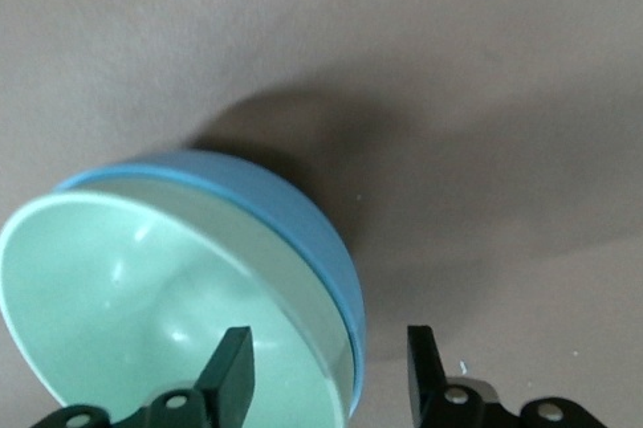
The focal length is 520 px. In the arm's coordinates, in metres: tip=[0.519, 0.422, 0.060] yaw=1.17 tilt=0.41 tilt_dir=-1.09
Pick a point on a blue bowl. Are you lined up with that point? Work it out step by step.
Blue bowl: at (292, 211)
Going straight down, the gripper lands at: (373, 249)
Error right in the image ≈ -0.018 m
Error up in the image ≈ 0.039 m
Image right, in the arm's axes = (cos(yaw), sin(yaw)) = (cos(1.17), sin(1.17)) = (0.390, 0.921)
Image up, in the arm's axes = (-sin(yaw), cos(yaw)) = (-0.921, 0.390)
Move = error right · image right + error up · image up = -0.018 · (0.390, 0.921) + 0.039 · (-0.921, 0.390) = (-0.043, -0.001) m
New position = tip + move = (0.519, 0.422) + (-0.043, -0.001) = (0.476, 0.421) m
Distance to move = √((-0.043)² + (-0.001)²) = 0.043 m
Lined up (within 0.02 m)? 0.043 ≥ 0.02, so no
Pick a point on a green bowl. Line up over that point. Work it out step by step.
Green bowl: at (119, 296)
Going straight down, the gripper lands at: (373, 249)
Error right in the image ≈ -0.101 m
Error up in the image ≈ -0.017 m
Image right, in the arm's axes = (cos(yaw), sin(yaw)) = (cos(1.17), sin(1.17)) = (0.390, 0.921)
Image up, in the arm's axes = (-sin(yaw), cos(yaw)) = (-0.921, 0.390)
Move = error right · image right + error up · image up = -0.101 · (0.390, 0.921) + (-0.017) · (-0.921, 0.390) = (-0.024, -0.100) m
New position = tip + move = (0.519, 0.422) + (-0.024, -0.100) = (0.495, 0.322) m
Distance to move = √((-0.024)² + (-0.100)²) = 0.103 m
Already lined up (within 0.02 m)? 0.103 ≥ 0.02, so no
